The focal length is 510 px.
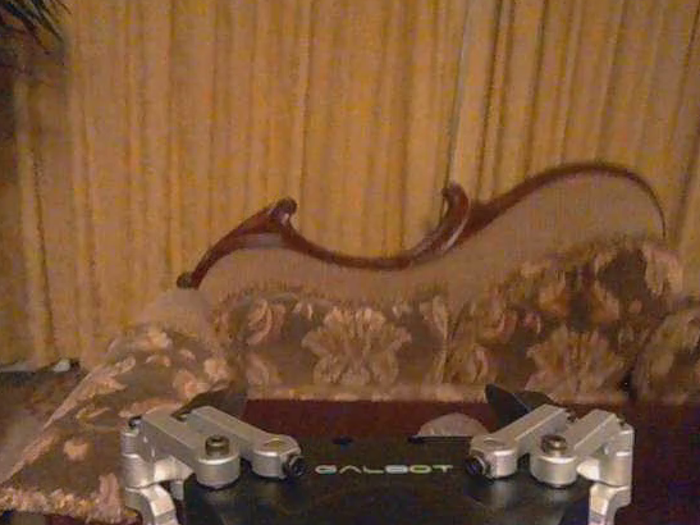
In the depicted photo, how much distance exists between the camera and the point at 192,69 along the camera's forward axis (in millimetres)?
1998

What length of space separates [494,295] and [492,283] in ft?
0.310

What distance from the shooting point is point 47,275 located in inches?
82.30

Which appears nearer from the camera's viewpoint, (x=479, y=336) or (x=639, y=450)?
(x=639, y=450)

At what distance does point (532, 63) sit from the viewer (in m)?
2.173

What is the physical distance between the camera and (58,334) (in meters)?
2.160

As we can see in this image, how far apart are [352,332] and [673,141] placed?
6.216ft

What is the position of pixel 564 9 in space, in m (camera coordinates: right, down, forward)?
(0.906, -1.065, 2.153)

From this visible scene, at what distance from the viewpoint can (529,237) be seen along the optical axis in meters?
1.690

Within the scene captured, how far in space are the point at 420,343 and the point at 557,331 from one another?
0.410 meters

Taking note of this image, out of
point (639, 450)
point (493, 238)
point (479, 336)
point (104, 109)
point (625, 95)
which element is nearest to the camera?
point (639, 450)

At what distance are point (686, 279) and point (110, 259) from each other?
2155 mm

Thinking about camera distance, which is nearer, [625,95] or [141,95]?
[141,95]

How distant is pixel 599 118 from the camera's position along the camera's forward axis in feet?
7.486

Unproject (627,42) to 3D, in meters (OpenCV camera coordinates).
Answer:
(1.210, -0.956, 2.226)

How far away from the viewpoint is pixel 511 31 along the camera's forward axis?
6.998 ft

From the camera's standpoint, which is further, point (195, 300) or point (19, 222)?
point (19, 222)

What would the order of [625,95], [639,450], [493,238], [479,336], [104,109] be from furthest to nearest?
[625,95], [104,109], [493,238], [479,336], [639,450]

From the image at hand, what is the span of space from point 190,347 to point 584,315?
3.718 feet

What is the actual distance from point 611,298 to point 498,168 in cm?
89.9

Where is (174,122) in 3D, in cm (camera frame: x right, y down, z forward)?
(-70.9, -56.6, 203.6)

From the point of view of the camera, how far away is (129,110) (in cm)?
200.2

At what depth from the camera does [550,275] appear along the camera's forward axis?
5.034 feet
